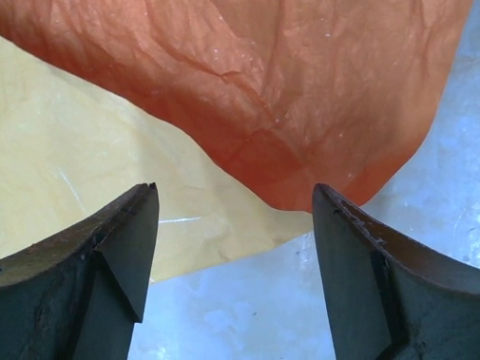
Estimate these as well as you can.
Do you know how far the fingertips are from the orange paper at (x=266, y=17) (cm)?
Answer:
9.3cm
